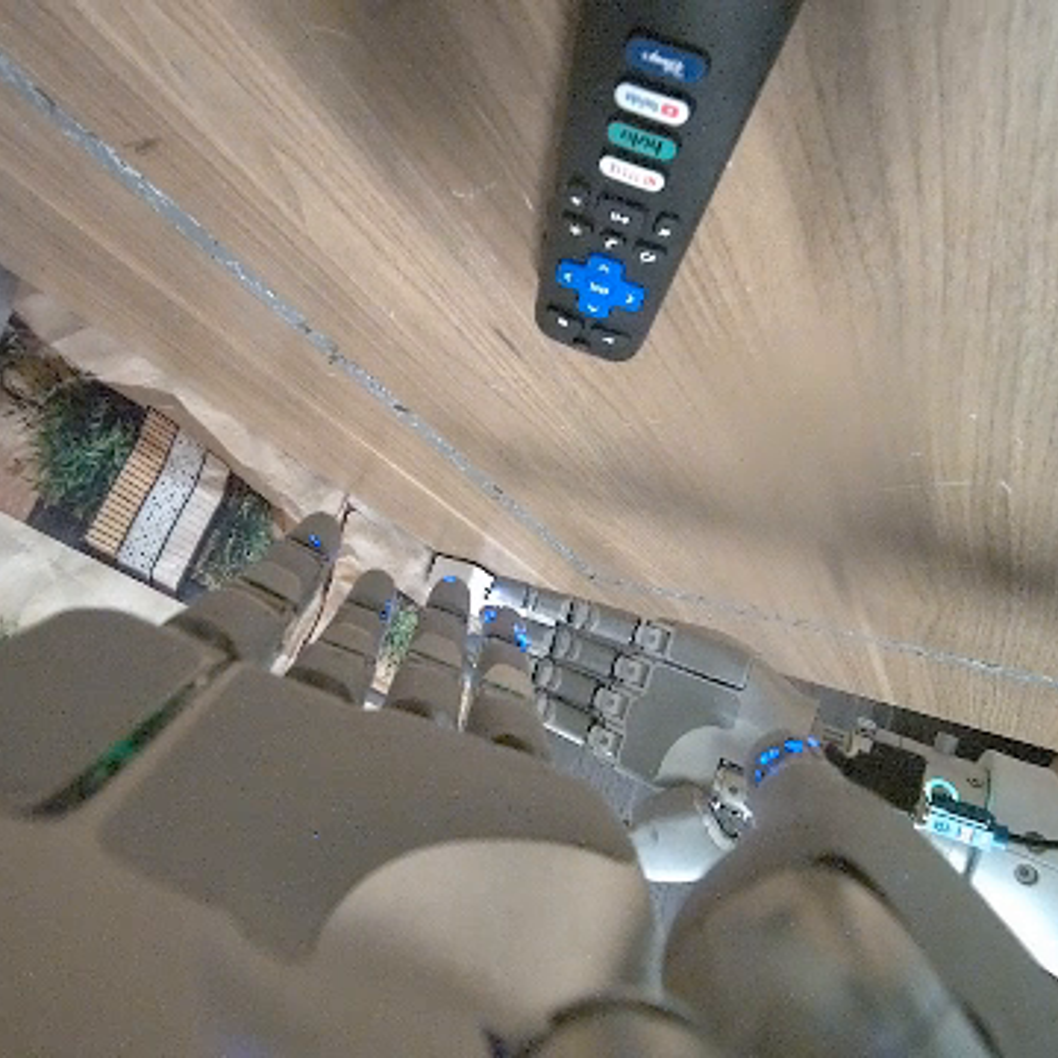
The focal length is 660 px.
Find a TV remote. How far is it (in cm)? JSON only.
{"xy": [674, 57], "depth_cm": 13.1}
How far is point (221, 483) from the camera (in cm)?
61.7
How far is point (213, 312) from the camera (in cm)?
40.4
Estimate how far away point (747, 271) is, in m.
0.21
